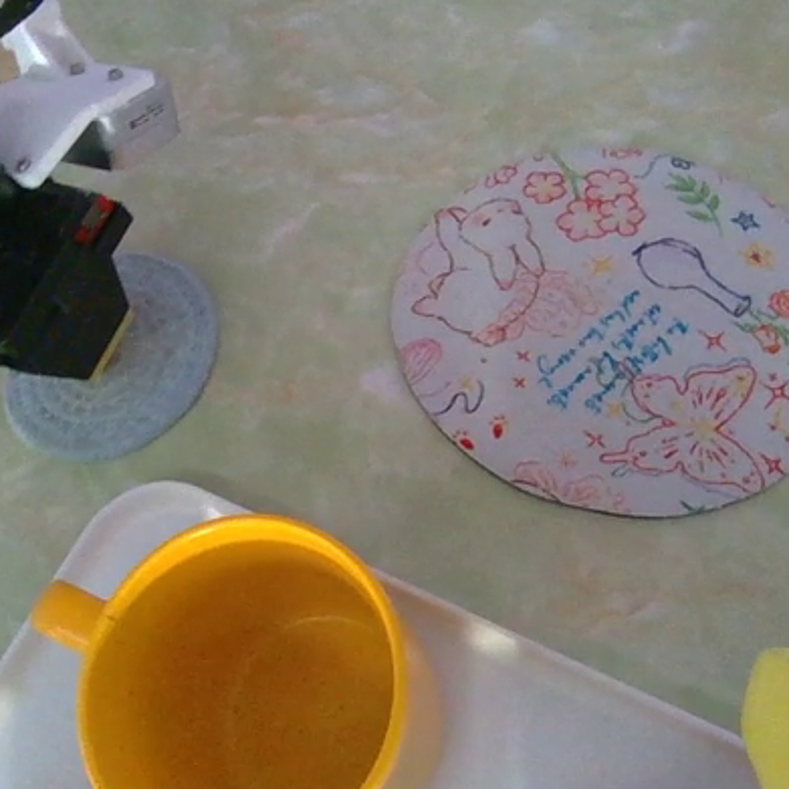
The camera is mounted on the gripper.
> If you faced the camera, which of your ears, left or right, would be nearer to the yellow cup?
right
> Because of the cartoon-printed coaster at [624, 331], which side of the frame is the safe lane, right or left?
left
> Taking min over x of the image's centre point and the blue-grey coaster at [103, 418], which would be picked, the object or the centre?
the object
